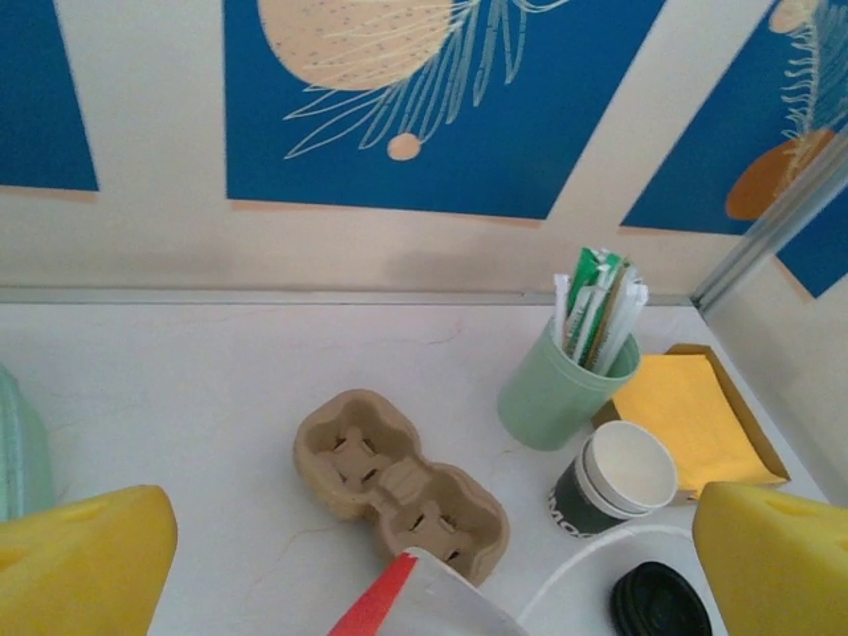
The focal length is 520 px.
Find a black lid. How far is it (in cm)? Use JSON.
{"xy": [652, 603], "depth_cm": 51.1}
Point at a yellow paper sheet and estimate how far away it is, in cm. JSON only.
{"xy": [676, 398], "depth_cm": 69.0}
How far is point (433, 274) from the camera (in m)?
0.761
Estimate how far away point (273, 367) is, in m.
0.609
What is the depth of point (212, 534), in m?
0.476
